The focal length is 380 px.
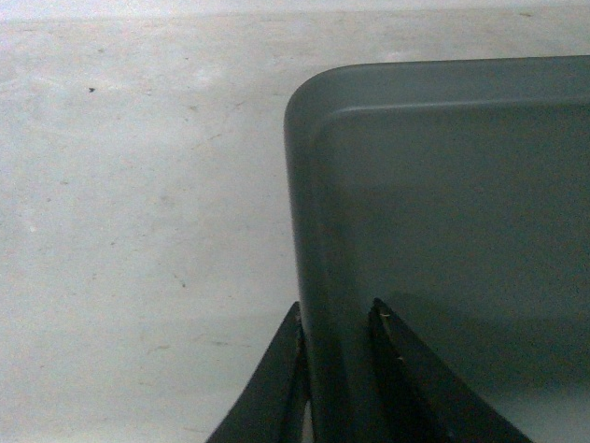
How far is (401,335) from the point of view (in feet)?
0.26

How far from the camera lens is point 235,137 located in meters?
0.16

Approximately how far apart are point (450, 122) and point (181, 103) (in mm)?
119

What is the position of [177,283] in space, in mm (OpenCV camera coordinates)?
(-37, 20, 120)

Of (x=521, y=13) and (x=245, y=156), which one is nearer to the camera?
(x=245, y=156)

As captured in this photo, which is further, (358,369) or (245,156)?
(245,156)

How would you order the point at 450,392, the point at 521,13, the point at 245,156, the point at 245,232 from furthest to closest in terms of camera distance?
the point at 521,13, the point at 245,156, the point at 245,232, the point at 450,392

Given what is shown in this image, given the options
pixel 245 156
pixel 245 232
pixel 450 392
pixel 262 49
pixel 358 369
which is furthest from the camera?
pixel 262 49

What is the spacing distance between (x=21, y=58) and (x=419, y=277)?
22.4 cm

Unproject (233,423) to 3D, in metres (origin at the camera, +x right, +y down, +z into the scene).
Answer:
(-0.010, 0.033, 0.061)

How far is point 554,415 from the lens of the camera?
0.292 ft

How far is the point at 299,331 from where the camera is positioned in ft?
0.26

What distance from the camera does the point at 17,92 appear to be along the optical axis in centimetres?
18.2

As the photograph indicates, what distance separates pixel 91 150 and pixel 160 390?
10.6 cm

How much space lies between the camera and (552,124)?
0.15 m

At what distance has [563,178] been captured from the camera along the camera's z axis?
0.14 meters

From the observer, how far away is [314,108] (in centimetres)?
14.8

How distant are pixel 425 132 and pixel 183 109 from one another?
10.7 centimetres

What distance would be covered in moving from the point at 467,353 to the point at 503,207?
0.06 metres

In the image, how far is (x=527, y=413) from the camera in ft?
0.29

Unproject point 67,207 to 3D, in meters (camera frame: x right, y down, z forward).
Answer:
(-0.084, -0.005, 0.139)

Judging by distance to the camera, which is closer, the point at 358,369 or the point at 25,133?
the point at 358,369

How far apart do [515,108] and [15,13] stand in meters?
0.27
